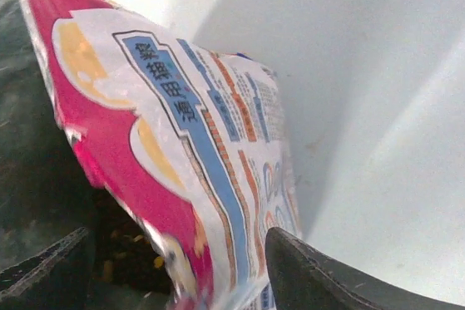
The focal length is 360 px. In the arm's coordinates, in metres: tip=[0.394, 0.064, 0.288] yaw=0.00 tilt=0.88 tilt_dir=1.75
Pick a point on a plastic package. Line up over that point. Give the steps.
Plastic package: at (191, 157)
Where the gripper would land: (178, 233)
Error right in the picture ≈ 0.004 m
Error up in the picture ≈ 0.032 m
Picture right, in the arm's axes = (cos(yaw), sin(yaw)) = (cos(0.00), sin(0.00)) = (1.000, 0.000)
Picture up, in the arm's axes = (-sin(yaw), cos(yaw)) = (0.000, 1.000)
Move = error right * picture right + error up * picture up = 0.004 * (1.000, 0.000) + 0.032 * (0.000, 1.000) = (0.004, 0.032) m
New position = tip + move = (0.394, 0.064) + (0.004, 0.032) = (0.398, 0.096) m
Distance to move = sqrt(0.004^2 + 0.032^2) = 0.032 m
Already lined up (within 0.02 m)? 0.032 >= 0.02, so no
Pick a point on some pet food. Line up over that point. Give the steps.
Pet food: at (131, 259)
Where the gripper would land: (178, 233)
Error right in the picture ≈ -0.085 m
Error up in the picture ≈ -0.050 m
Picture right, in the arm's axes = (cos(yaw), sin(yaw)) = (cos(0.00), sin(0.00)) = (1.000, 0.000)
Picture up, in the arm's axes = (-sin(yaw), cos(yaw)) = (0.000, 1.000)
Move = error right * picture right + error up * picture up = -0.085 * (1.000, 0.000) + (-0.050) * (0.000, 1.000) = (-0.085, -0.050) m
New position = tip + move = (0.394, 0.064) + (-0.085, -0.050) = (0.309, 0.014) m
Distance to move = sqrt((-0.085)^2 + (-0.050)^2) = 0.099 m
Already lined up (within 0.02 m)? 0.099 >= 0.02, so no
